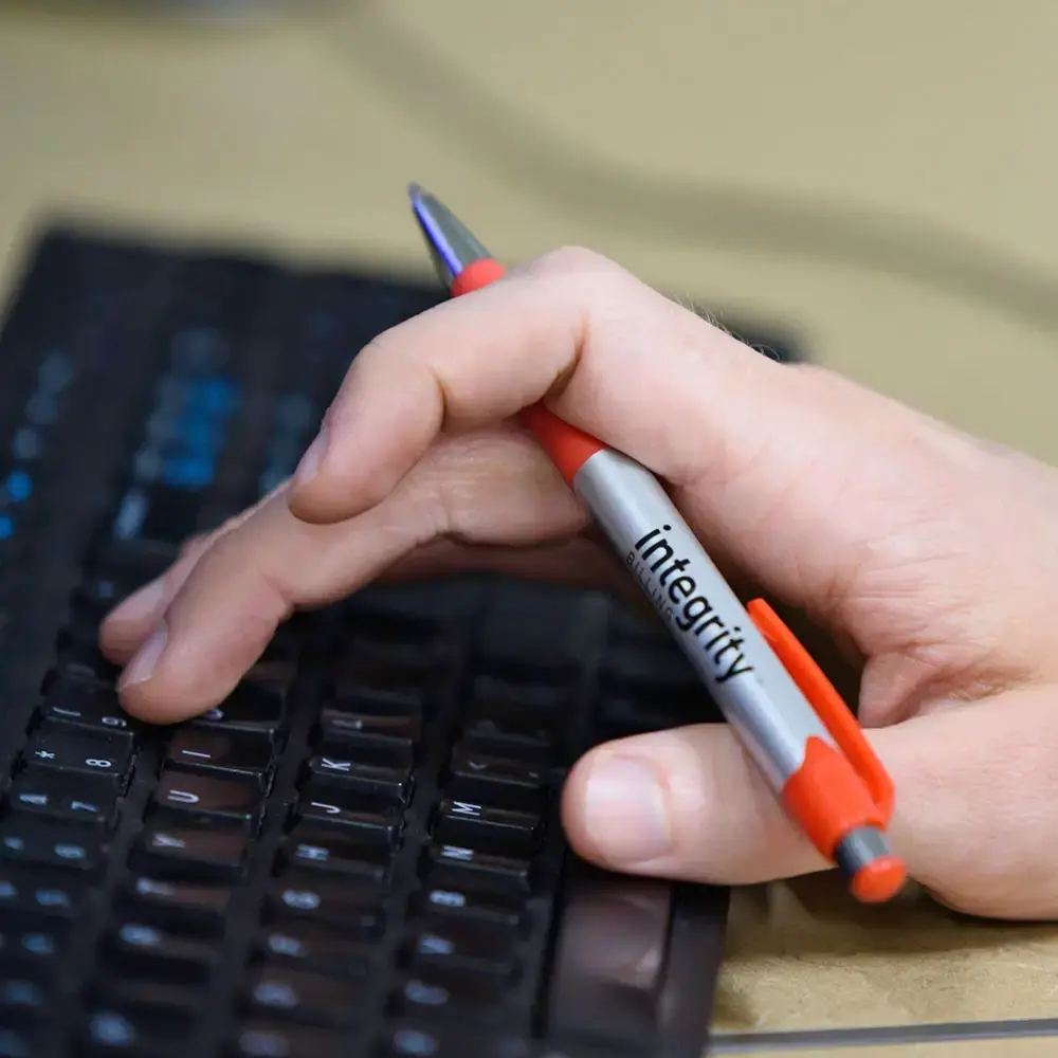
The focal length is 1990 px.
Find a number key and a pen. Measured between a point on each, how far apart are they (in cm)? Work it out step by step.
Number key: at (79, 754), depth ≈ 31.2 cm
Pen: at (715, 623), depth ≈ 29.8 cm
Gap across the image ≈ 10.1 cm
Depth gap = 31.2 - 29.8 = 1.4 cm
Straight-line distance = sqrt(gap across the image^2 + depth gap^2) = sqrt(10.1^2 + 1.4^2) = 10.2 cm
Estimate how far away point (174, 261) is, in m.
0.406
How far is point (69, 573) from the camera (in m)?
0.345
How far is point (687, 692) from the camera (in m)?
0.339
